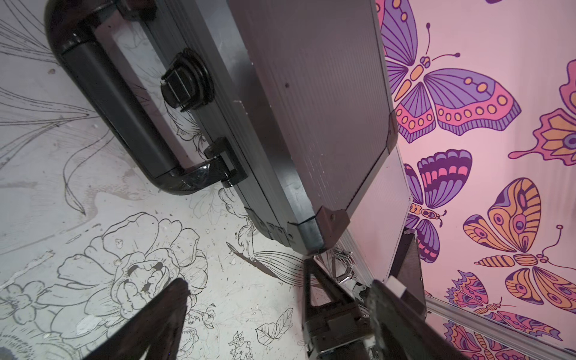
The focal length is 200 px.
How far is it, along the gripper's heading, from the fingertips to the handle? 8.5 cm.
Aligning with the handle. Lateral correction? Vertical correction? 12.2 cm left, 11.2 cm up.
